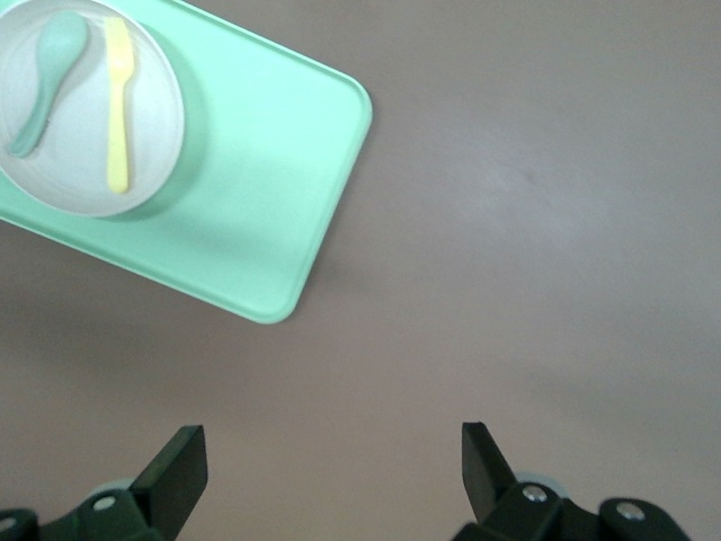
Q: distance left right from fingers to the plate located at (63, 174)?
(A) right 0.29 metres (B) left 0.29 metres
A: B
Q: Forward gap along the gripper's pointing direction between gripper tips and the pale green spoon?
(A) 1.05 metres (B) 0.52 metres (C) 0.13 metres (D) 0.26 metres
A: D
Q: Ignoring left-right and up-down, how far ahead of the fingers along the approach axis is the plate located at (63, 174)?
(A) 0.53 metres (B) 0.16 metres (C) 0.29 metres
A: C
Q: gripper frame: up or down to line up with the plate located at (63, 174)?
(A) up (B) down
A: A
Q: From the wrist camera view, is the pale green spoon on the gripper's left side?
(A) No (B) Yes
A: B
